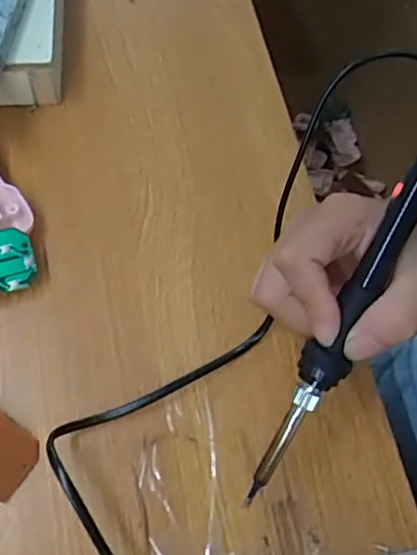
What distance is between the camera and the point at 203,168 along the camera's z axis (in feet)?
1.289

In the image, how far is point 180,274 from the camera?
0.367 m

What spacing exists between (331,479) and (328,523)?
0.022 m

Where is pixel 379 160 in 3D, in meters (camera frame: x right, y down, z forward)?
(0.356, -0.246, 1.260)

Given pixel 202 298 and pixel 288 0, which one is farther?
pixel 288 0

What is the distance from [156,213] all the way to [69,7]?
18.0 centimetres

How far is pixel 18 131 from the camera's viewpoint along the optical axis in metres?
0.389

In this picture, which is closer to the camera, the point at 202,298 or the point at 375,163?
the point at 202,298

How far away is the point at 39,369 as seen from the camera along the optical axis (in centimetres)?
33.5

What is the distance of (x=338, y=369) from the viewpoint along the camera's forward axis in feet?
0.906

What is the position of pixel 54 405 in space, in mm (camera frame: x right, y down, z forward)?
(-87, 72, 328)

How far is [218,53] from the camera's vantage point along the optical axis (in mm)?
430

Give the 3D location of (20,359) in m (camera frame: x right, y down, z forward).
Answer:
(-0.109, 0.048, 0.335)

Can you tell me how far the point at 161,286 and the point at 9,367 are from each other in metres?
0.102

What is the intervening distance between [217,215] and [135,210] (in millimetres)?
54

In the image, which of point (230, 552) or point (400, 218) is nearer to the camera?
point (400, 218)

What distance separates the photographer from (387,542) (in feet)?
1.042

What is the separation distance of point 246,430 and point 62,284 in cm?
13.9

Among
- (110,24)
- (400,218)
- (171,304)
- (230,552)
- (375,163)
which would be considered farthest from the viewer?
(375,163)

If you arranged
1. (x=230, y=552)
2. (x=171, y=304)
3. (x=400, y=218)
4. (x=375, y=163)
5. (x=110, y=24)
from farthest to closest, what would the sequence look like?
(x=375, y=163), (x=110, y=24), (x=171, y=304), (x=230, y=552), (x=400, y=218)

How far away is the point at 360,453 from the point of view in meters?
0.334

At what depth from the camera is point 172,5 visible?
1.450ft

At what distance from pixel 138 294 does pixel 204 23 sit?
0.222m
